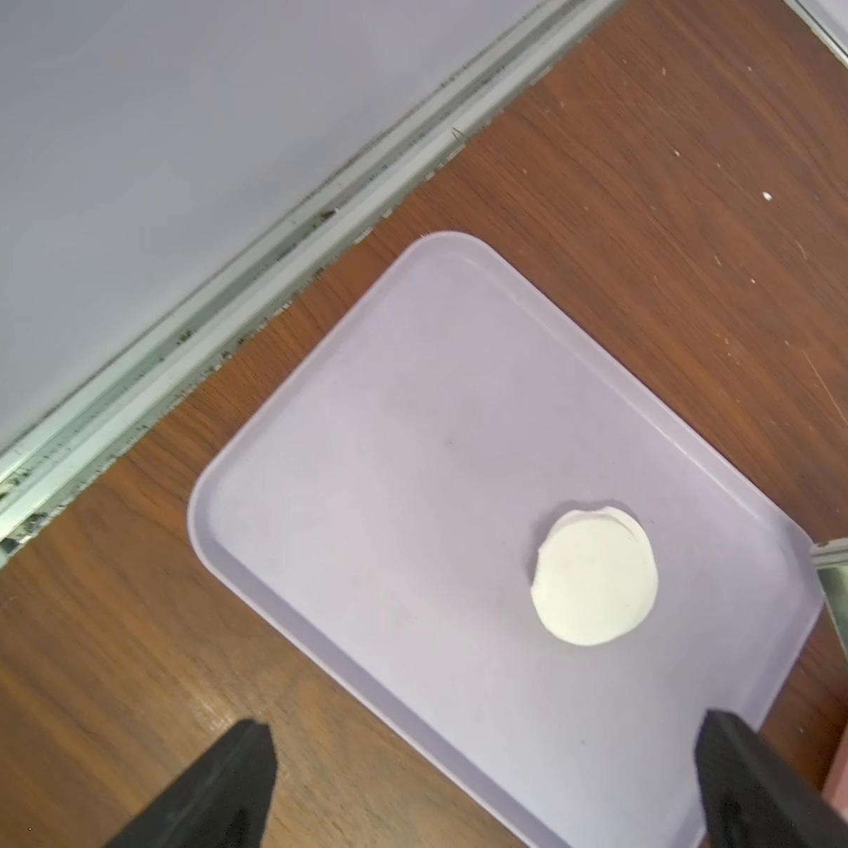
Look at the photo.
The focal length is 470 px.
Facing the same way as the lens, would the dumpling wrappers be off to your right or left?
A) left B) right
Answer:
B
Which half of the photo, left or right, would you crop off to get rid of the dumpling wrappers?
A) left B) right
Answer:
B
